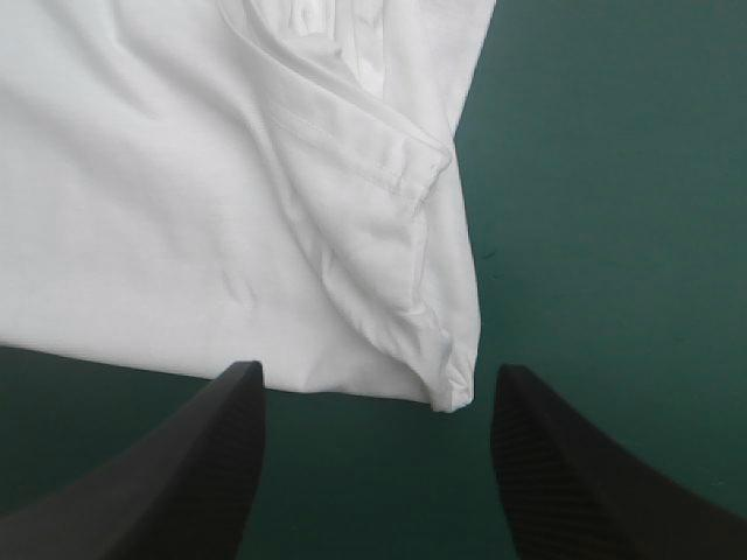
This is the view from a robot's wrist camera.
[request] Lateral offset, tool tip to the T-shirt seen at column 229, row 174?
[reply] Left: 6.6 cm.
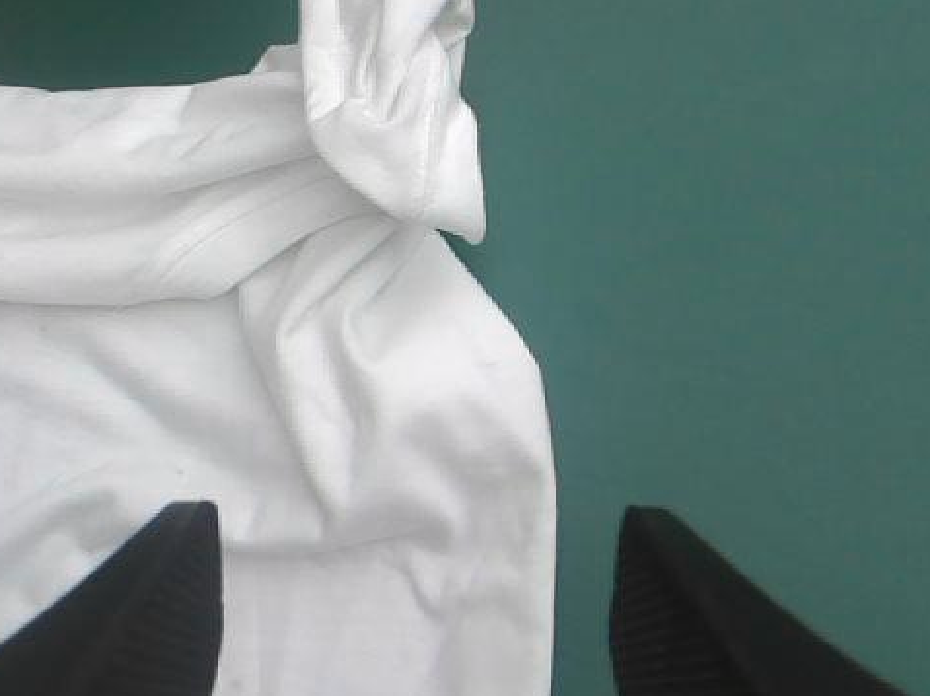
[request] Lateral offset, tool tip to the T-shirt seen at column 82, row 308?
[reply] Left: 12.7 cm.
